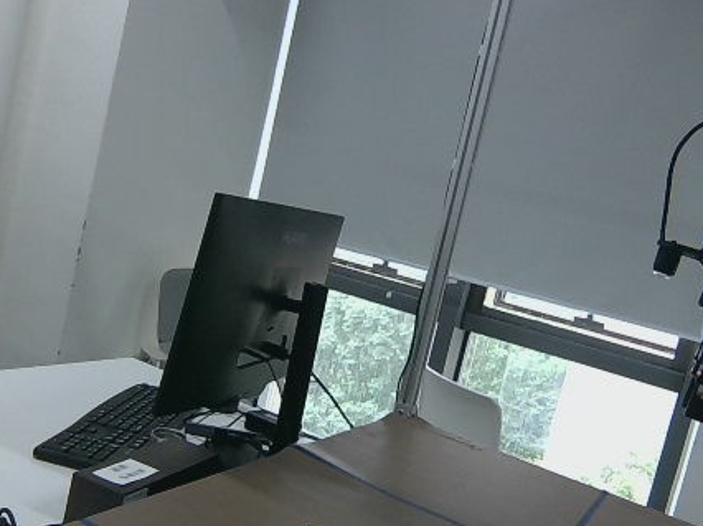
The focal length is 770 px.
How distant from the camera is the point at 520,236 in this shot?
2610 mm

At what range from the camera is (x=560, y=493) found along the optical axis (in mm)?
1212

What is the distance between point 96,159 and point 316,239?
1.186 m

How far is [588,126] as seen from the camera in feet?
8.280

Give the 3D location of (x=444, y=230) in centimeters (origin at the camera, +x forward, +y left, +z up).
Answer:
(141.4, -17.2, 6.1)

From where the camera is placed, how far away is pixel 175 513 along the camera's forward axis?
2.737 ft

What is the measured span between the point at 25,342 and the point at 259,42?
4.378 feet

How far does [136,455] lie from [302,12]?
88.04 inches

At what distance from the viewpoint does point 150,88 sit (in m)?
2.415

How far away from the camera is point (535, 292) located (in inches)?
101.86

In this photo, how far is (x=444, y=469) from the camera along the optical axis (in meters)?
1.196

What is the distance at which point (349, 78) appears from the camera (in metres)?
2.857

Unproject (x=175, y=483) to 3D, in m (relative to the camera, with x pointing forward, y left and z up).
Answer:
(1.030, 0.238, -0.300)

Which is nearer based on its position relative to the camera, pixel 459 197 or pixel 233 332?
pixel 233 332

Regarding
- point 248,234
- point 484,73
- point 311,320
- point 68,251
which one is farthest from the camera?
point 68,251

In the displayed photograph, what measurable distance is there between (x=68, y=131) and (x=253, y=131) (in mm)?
763

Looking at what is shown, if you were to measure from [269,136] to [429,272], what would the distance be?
5.581ft

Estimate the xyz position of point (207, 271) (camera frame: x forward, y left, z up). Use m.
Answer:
(1.043, 0.197, -0.011)

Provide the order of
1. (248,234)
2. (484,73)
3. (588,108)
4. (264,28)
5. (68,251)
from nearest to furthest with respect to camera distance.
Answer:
(248,234)
(484,73)
(68,251)
(588,108)
(264,28)

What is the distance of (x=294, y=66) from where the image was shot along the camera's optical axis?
294.0cm

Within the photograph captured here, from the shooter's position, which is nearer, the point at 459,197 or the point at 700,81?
the point at 459,197

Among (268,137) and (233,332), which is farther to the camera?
(268,137)

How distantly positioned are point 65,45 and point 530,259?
1.629 metres
